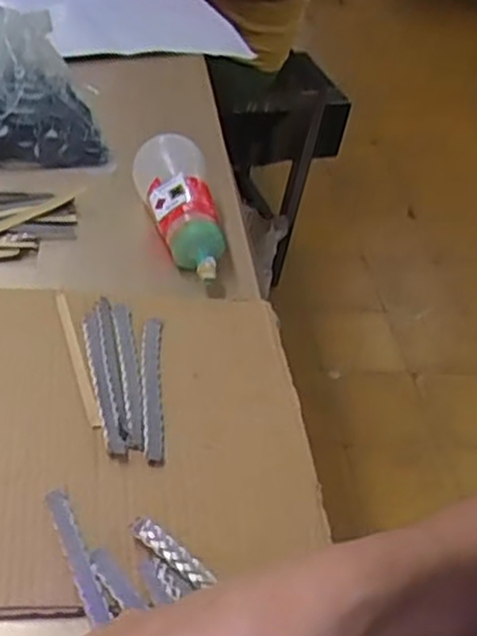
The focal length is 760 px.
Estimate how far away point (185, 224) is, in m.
0.637
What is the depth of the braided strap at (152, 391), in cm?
54.1
